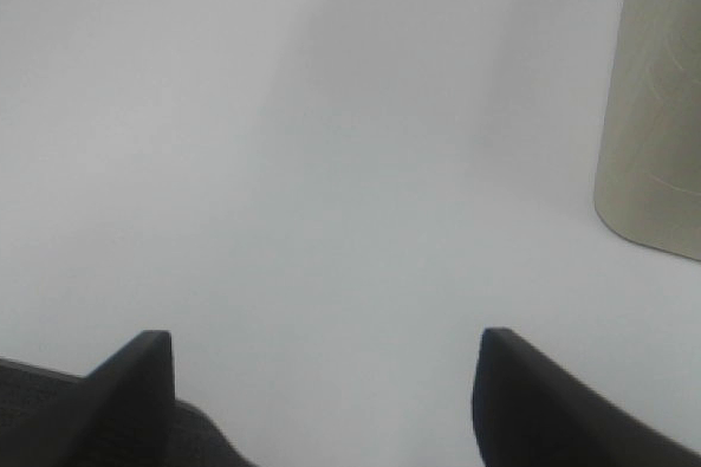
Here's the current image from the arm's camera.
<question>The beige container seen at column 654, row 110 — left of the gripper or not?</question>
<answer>no</answer>
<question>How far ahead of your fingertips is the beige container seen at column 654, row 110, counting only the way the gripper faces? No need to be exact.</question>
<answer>8 in</answer>
